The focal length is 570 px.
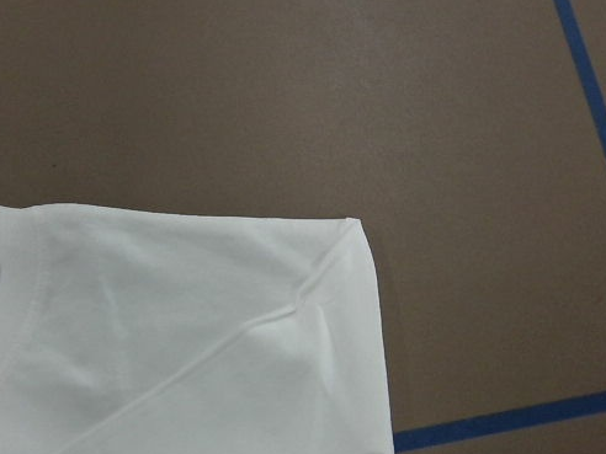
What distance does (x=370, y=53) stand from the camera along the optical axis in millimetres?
355

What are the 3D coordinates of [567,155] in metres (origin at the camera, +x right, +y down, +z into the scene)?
(0.154, -0.042, 0.336)

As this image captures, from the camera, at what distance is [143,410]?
295mm

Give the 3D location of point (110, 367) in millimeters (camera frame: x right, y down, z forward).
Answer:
(-103, 75, 301)

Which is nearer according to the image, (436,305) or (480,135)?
(436,305)

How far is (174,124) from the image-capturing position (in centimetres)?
34.1

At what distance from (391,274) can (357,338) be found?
4.0 centimetres

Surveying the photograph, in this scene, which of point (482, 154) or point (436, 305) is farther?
point (482, 154)

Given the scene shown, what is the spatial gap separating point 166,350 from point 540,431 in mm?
200

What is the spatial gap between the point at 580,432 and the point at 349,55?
249 millimetres

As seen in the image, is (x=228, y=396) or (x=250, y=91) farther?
(x=250, y=91)

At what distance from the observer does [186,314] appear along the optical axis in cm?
30.9

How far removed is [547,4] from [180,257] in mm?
277

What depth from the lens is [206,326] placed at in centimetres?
30.7

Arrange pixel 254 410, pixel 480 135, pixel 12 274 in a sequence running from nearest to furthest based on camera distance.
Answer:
pixel 254 410
pixel 12 274
pixel 480 135

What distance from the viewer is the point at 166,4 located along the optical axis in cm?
36.6

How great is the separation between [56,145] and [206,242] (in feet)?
0.360

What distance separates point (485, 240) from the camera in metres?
0.321

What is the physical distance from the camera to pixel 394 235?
0.323 m

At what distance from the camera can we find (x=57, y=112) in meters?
0.344

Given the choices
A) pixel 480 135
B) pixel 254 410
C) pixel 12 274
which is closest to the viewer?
pixel 254 410

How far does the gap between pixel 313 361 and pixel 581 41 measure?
0.842 feet

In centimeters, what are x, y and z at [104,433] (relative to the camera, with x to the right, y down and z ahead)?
(-10.3, 10.7, 29.2)
